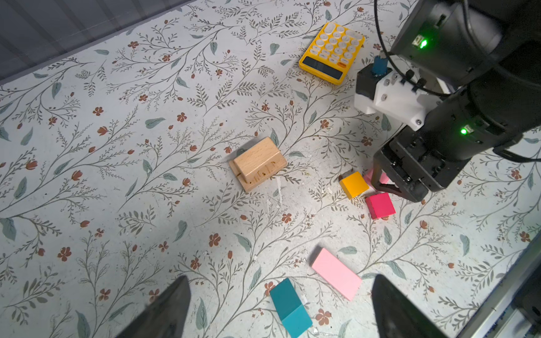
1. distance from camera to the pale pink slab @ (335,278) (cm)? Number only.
26.5
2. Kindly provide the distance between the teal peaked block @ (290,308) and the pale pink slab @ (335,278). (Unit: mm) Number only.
66
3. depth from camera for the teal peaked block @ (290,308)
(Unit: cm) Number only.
24.7
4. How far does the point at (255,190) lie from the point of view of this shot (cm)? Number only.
32.2
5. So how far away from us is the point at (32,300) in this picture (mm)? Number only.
280
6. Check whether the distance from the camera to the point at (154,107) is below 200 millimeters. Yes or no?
No
